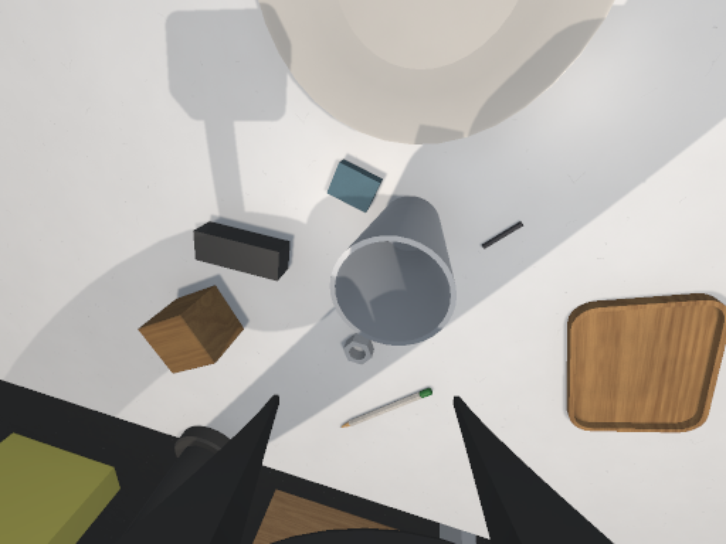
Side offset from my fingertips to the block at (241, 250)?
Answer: left 0.108 m
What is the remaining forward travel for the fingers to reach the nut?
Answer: 0.178 m
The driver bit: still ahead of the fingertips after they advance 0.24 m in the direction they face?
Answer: no
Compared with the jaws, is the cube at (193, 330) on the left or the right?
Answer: left
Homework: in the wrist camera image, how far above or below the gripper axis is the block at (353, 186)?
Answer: up 0.080 m
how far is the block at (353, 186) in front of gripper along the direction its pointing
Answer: 0.144 m
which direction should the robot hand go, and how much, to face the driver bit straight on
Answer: right 0.105 m and up 0.045 m
